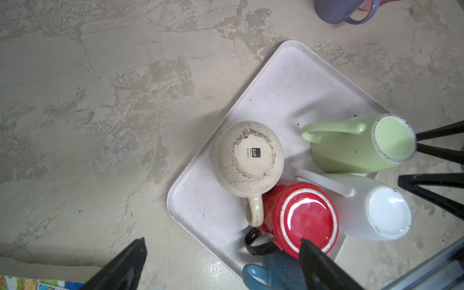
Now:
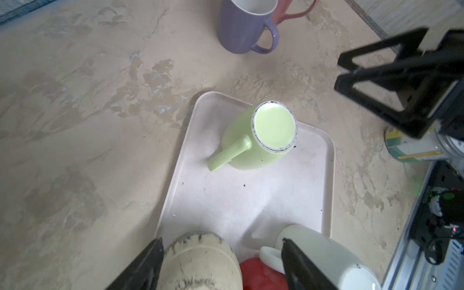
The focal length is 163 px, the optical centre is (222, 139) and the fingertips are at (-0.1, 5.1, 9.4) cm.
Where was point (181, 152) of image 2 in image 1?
[255, 78]
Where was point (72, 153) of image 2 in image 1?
[184, 48]
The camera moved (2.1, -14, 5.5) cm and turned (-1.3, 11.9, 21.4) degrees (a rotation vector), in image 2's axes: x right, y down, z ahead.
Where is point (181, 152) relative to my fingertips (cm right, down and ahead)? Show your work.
Same point in image 1: (255, 78)
Lens distortion: small
Without the rotation = (255, 78) rotated by (1.3, -11.9, -21.4) degrees = (196, 73)
Shift in y = 73 - 152 = -79 px
Pixels from centre = 73 - 139 = -66 px
Depth = (focal length × move down - pixels from centre × move ahead) / shift = (163 × (-14) - (-66) × 5.5) / (-79) = (-2282 - (-363)) / (-79) = -1919 / (-79) = 24.3 cm
Right of the camera ≈ -6.2 cm
Down from the camera ≈ 1.8 cm
Offset = (right, down, depth) - fingertips = (-6.2, 1.8, 24.3) - (-0.1, 5.1, 9.4) = (-6.1, -3.3, 14.9) cm
Between the fingers? no
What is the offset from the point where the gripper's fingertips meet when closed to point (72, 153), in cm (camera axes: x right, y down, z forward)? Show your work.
Same point in image 1: (184, 48)
Lens distortion: small, but non-square pixels can throw off triangulation
Depth by eye ≈ 22.9 cm
Right of the camera = (x - centre x) × depth / focal length = (72 - 222) × 22.9 / 163 = -21.1 cm
Down from the camera = (y - centre y) × depth / focal length = (153 - 139) × 22.9 / 163 = 2.0 cm
Offset = (right, down, depth) - fingertips = (-21.1, 2.0, 22.9) - (-0.1, 5.1, 9.4) = (-21.0, -3.1, 13.5) cm
Between the fingers? no
